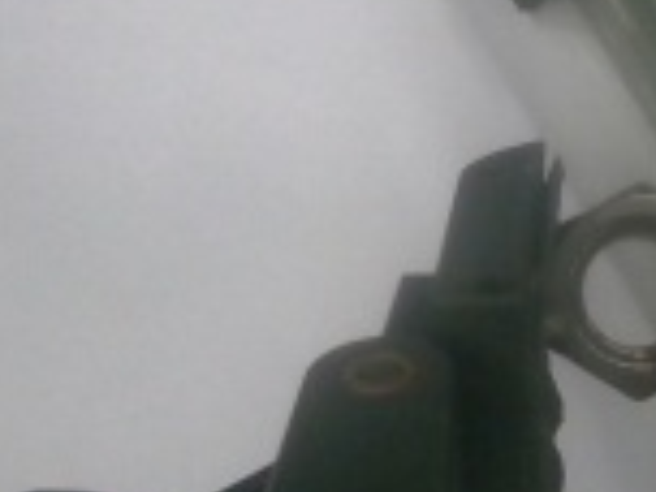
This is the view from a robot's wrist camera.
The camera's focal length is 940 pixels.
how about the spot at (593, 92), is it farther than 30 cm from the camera nope
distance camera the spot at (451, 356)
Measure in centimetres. 7.6 cm
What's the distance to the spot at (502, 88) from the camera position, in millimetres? 179 mm
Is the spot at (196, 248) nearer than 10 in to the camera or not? yep
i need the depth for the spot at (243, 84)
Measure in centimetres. 18.9 cm
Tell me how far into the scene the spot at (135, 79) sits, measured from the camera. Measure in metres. 0.193 m
